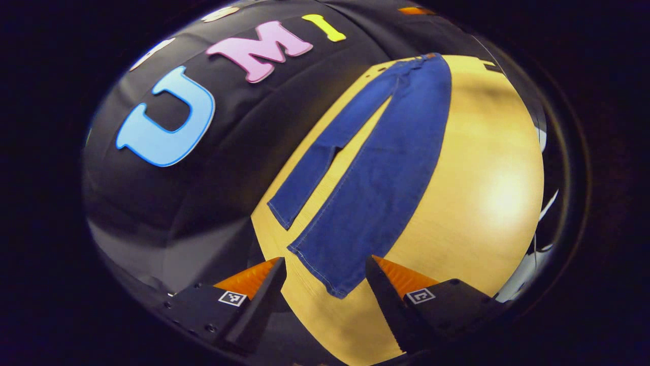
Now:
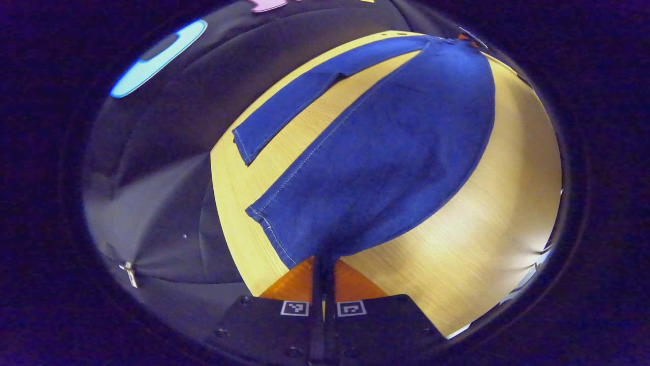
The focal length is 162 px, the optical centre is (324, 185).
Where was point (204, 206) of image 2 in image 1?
[251, 255]
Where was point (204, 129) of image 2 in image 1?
[245, 195]
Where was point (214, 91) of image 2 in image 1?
[247, 166]
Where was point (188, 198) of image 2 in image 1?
[236, 249]
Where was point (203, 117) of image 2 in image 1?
[242, 186]
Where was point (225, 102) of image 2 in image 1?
[257, 174]
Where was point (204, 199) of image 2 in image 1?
[250, 249]
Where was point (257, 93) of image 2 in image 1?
[279, 164]
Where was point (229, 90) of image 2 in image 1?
[258, 164]
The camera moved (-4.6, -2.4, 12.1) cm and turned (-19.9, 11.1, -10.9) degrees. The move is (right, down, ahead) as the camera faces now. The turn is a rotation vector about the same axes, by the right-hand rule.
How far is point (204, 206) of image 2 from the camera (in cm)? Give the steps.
In image 1: (251, 255)
Lens distortion: too large to triangulate
Estimated depth ≈ 43.0 cm
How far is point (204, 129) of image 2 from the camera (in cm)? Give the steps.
In image 1: (245, 195)
Lens distortion: too large to triangulate
Estimated depth ≈ 33.4 cm
